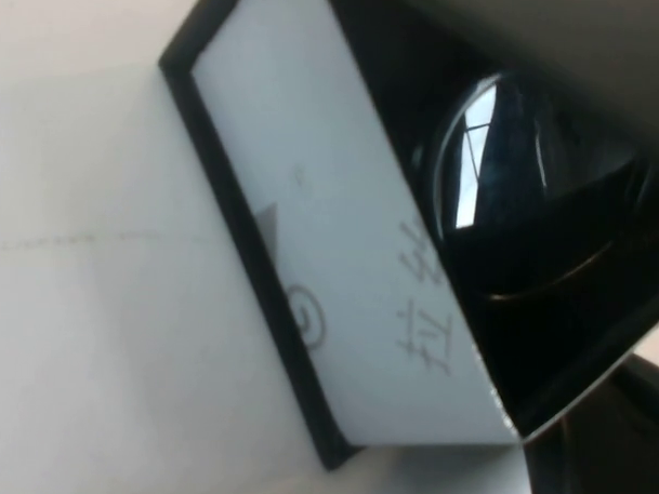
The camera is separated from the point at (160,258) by 8.7 cm.
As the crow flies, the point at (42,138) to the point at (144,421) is 3.8 cm.
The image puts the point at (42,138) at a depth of 8.3 cm.
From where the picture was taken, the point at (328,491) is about 9.0 cm away.
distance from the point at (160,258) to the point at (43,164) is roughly 1.8 cm
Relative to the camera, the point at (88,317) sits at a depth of 8.0 cm.
